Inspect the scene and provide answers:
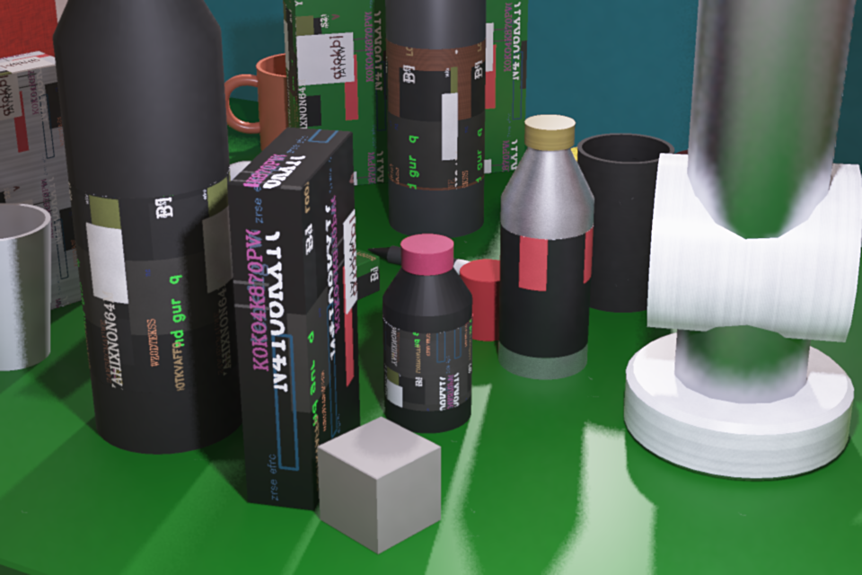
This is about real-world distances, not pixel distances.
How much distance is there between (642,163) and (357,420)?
0.27m

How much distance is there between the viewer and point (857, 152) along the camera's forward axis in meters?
1.43

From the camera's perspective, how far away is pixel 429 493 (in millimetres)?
738

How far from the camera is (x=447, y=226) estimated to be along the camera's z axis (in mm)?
1110

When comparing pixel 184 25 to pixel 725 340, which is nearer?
pixel 184 25

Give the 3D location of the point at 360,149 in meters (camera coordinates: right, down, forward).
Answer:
(-0.060, -0.117, 1.212)

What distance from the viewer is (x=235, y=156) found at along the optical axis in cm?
129.6

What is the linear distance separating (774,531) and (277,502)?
26.0 cm

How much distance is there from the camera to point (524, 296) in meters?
0.88

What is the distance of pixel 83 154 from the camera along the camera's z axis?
75.1 cm

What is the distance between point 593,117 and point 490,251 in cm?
50.7

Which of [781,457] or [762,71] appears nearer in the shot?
[762,71]

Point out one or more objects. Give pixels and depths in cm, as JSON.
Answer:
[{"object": "bottle", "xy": [545, 256], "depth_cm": 86.3}, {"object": "block", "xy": [379, 483], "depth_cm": 70.7}]

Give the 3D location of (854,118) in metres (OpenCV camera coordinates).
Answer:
(0.421, -0.168, 1.423)

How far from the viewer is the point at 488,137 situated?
123.8 centimetres

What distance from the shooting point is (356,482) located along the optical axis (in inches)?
28.27

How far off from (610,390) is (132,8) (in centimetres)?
36.8
